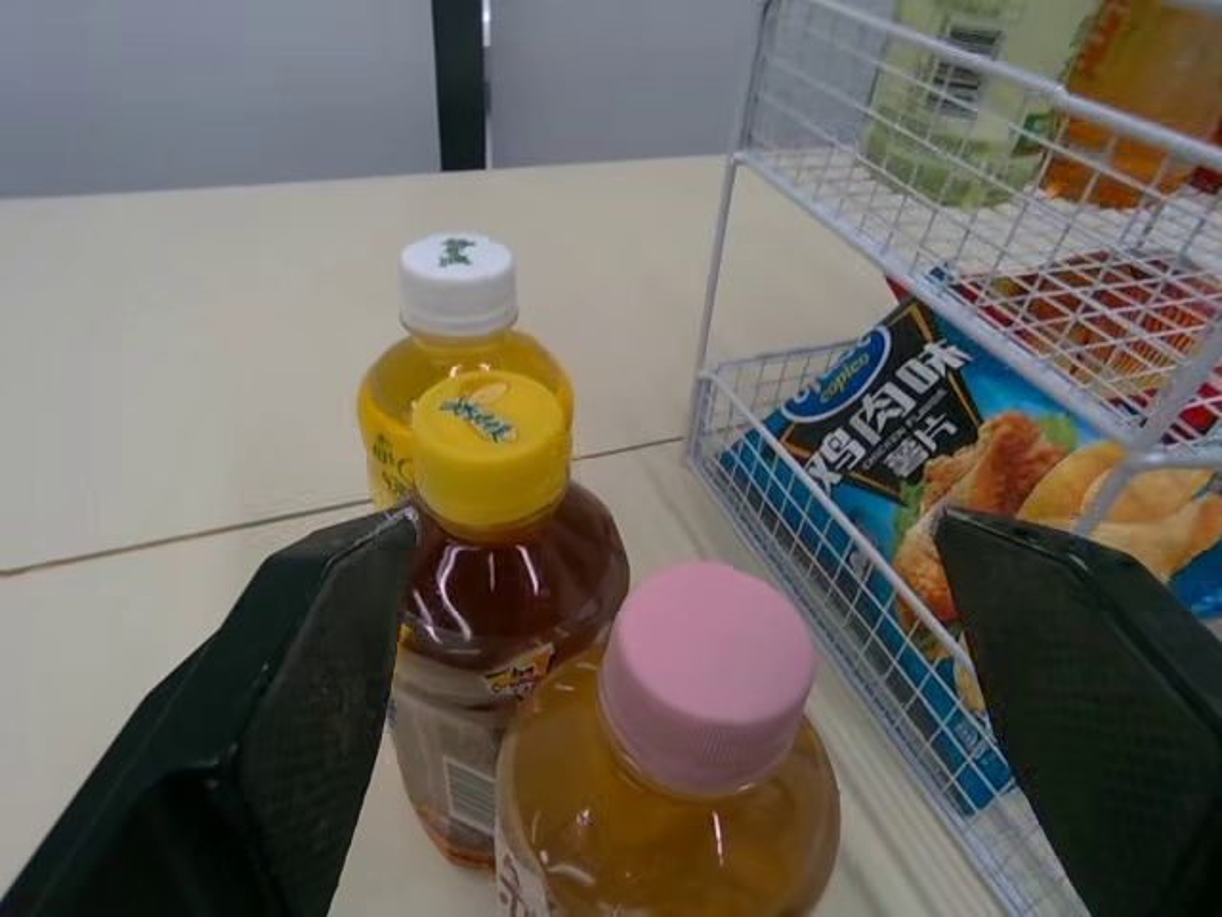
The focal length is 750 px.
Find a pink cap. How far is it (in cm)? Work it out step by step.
Position in the image: (701, 673)
Endpoints: (669, 787), (741, 571)
Span in the image = √((741 - 669)² + (787 - 571)²) = 228 px
True span ≈ 3.2 cm
Depth = focal length × true span / span in the image = 750 × 3.2 / 228 = 10.5 cm
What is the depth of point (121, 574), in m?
0.30
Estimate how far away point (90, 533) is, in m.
0.32
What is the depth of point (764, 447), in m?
0.31
